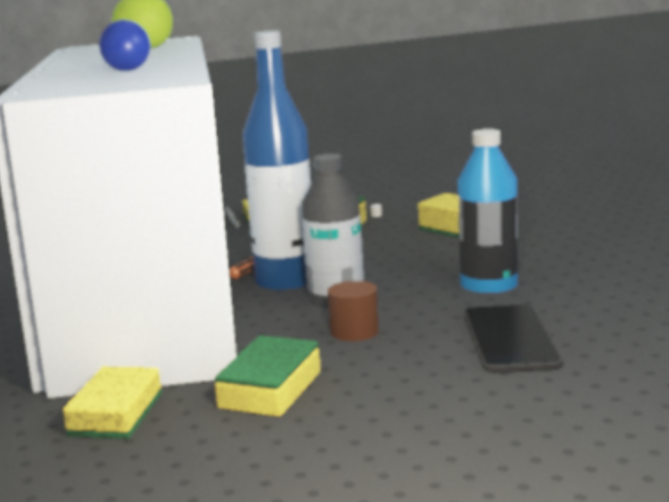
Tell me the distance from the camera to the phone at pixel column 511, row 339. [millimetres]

979

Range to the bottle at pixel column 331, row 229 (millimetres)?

1078

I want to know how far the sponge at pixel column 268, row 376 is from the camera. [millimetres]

869

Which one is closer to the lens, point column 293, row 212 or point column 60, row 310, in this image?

point column 60, row 310

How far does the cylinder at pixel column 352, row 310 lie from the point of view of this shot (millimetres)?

1004

